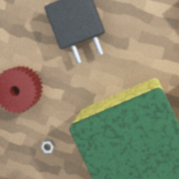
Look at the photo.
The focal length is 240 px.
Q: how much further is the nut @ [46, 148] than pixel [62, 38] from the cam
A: 4.1 centimetres
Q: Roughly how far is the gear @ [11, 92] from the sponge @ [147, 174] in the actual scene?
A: 12.1 centimetres
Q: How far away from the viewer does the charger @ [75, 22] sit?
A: 17.7 centimetres
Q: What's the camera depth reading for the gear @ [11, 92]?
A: 20.5 centimetres
